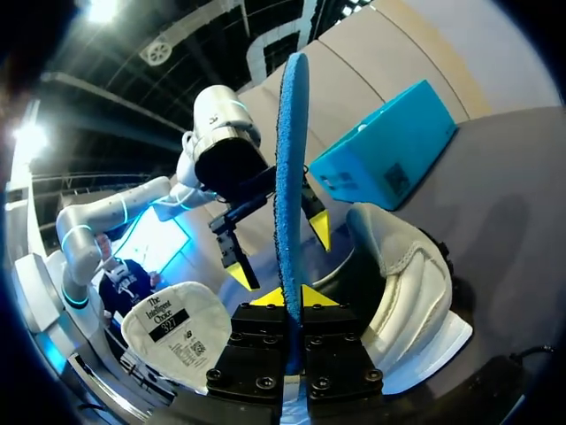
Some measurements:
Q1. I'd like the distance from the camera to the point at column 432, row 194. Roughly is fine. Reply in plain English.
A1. The camera sees the point at column 432, row 194 at a depth of 23 centimeters.

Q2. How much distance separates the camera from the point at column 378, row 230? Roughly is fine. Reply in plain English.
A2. In this image, the depth of the point at column 378, row 230 is roughly 9 centimeters.

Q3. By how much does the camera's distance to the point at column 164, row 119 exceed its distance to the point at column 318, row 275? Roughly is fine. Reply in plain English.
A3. How much farther the point at column 164, row 119 is than the point at column 318, row 275 from the camera: 306 centimeters.

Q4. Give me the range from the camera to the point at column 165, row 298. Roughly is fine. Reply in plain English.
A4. The point at column 165, row 298 appears at a camera distance of 10 centimeters.

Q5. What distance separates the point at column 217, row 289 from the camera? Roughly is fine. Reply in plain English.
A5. The point at column 217, row 289 appears at a camera distance of 196 centimeters.

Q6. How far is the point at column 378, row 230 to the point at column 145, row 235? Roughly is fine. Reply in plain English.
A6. A straight line from the point at column 378, row 230 to the point at column 145, row 235 would be 232 centimeters long.

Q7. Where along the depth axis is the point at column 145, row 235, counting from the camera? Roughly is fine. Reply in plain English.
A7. The range from the camera to the point at column 145, row 235 is 160 centimeters.

